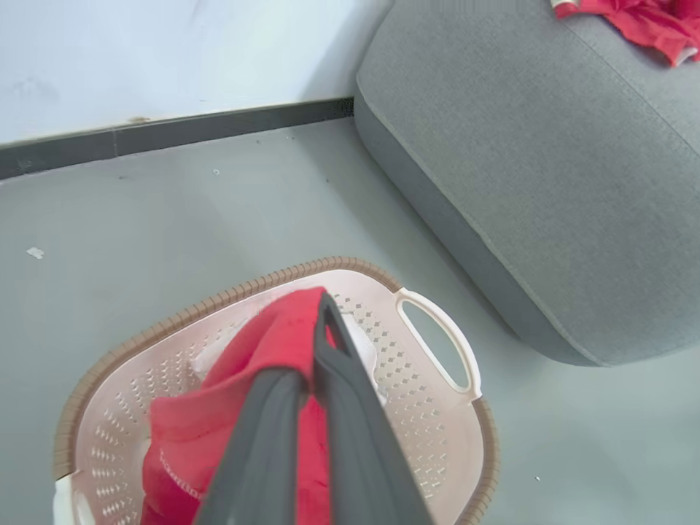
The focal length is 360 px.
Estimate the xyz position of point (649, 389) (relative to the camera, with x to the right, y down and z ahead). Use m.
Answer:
(0.544, 0.231, 0.687)

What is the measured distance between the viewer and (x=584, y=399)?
1.933 ft

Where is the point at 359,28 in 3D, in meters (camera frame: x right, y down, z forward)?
(0.014, -0.346, 0.518)

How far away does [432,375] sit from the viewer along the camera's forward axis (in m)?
0.328

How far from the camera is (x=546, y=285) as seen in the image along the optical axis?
455 millimetres

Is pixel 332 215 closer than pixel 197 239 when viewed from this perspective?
No

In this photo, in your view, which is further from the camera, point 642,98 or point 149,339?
point 642,98

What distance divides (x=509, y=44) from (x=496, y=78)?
35mm

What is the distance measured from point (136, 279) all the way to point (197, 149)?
21.2 cm

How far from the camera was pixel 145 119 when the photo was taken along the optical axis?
16.61 inches

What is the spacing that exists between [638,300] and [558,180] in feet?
0.492

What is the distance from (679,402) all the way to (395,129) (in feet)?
2.457

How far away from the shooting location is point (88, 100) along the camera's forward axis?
1.175 feet

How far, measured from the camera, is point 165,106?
1.395ft

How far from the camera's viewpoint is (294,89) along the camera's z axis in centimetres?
54.6

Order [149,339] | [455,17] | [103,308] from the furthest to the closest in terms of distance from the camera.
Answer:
[455,17] > [103,308] > [149,339]

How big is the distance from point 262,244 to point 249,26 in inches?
10.39

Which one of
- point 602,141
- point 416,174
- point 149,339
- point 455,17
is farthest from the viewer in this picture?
point 416,174

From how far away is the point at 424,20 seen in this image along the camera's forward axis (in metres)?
0.444

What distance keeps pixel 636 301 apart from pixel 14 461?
1.950 feet

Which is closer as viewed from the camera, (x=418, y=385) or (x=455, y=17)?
(x=418, y=385)

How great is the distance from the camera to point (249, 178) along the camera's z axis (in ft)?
1.624

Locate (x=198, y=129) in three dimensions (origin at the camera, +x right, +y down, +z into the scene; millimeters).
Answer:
(-212, -186, 478)
